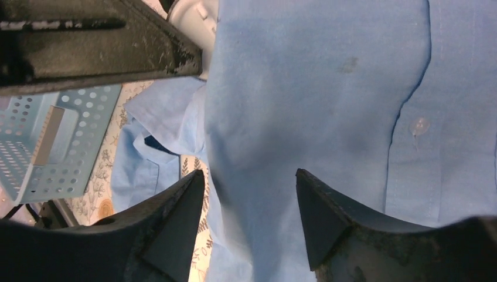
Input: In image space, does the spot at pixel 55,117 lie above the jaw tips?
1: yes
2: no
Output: 1
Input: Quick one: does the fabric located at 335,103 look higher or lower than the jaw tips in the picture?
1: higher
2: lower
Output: 1
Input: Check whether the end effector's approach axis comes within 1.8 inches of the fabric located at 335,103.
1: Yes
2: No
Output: 2
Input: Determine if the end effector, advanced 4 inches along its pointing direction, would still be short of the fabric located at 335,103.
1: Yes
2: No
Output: 2
